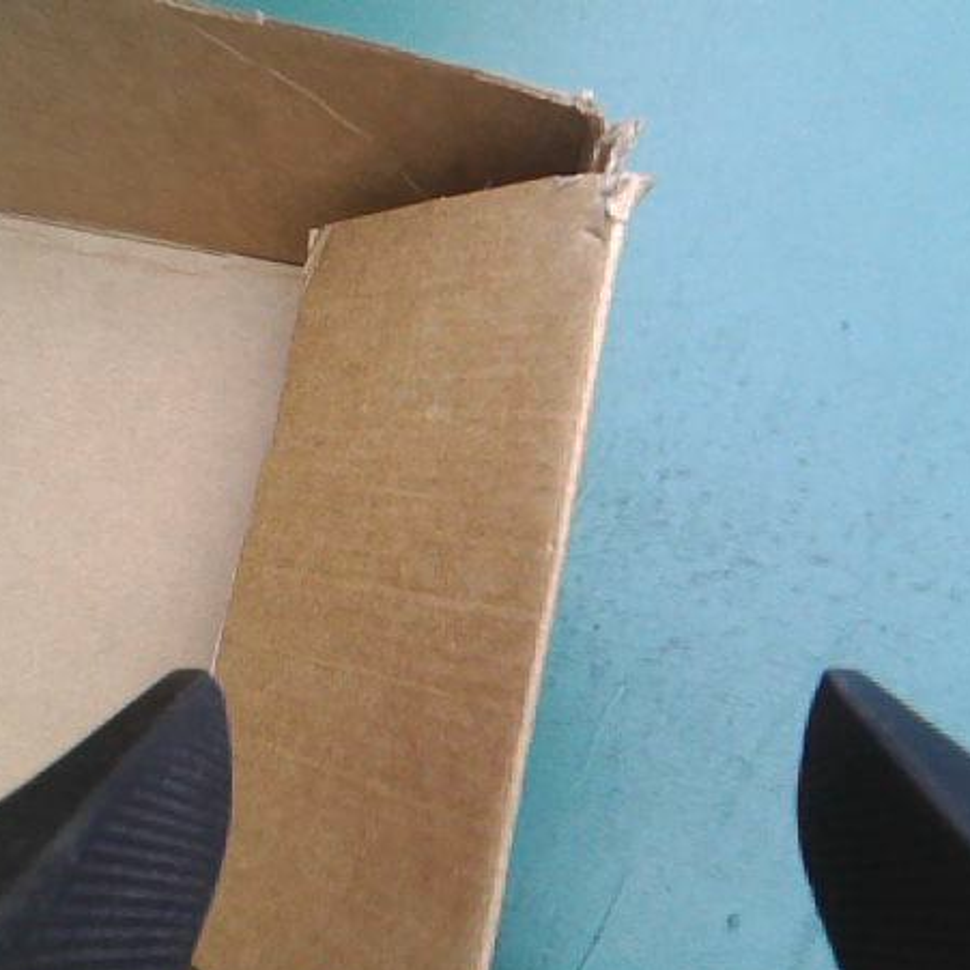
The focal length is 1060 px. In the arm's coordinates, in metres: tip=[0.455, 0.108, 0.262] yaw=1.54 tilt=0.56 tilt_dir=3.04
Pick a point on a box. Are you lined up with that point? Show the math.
Box: at (211, 306)
Going straight down, the gripper lands at: (469, 702)
Offset right in the picture ≈ -0.077 m
Offset up in the picture ≈ 0.110 m
Picture right, in the arm's axes = (cos(yaw), sin(yaw)) = (cos(1.54), sin(1.54)) = (0.031, 1.000)
Picture up, in the arm's axes = (-sin(yaw), cos(yaw)) = (-1.000, 0.031)
Move = offset right * picture right + offset up * picture up = -0.077 * (0.031, 1.000) + 0.110 * (-1.000, 0.031) = (-0.112, -0.074) m
New position = tip + move = (0.455, 0.108) + (-0.112, -0.074) = (0.343, 0.034) m
Length of the move = sqrt((-0.112)^2 + (-0.074)^2) = 0.134 m
Lined up (within 0.02 m)? 0.134 >= 0.02, so no
